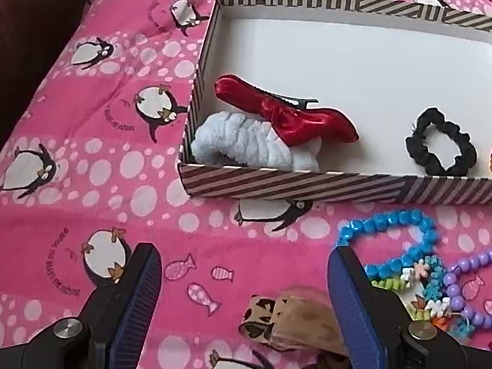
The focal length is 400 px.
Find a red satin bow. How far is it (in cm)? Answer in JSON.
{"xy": [295, 126], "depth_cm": 25.5}
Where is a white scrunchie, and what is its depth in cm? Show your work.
Location: (238, 137)
Endpoints: (195, 135), (320, 144)
Span in pixels = √((320 - 195)² + (144 - 135)²) = 125 px
Physical span ≈ 8.4 cm
Depth = focal length × physical span / span in pixels = 400 × 8.4 / 125 = 26.9 cm
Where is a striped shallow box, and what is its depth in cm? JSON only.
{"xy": [203, 180], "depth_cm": 25.3}
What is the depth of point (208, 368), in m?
0.20
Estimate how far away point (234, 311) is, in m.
0.22
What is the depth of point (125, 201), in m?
0.27
